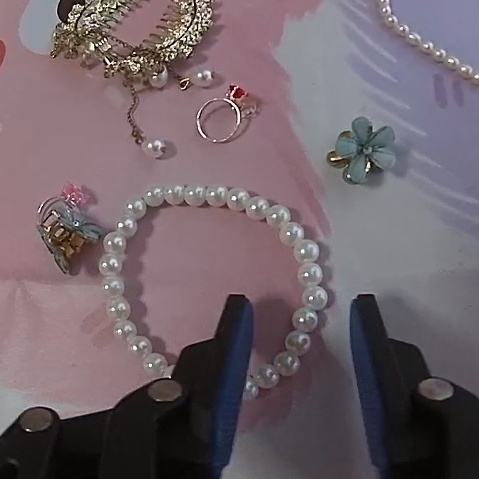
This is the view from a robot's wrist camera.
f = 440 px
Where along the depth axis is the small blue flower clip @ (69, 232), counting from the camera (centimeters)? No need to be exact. 14 cm
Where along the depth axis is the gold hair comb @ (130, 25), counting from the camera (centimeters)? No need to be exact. 18 cm
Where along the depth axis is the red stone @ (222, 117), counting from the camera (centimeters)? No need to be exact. 16 cm
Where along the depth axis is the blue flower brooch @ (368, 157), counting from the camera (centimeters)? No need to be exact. 15 cm
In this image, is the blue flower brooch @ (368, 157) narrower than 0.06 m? yes
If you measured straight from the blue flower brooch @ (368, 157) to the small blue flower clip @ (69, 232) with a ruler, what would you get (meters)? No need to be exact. 0.11 m
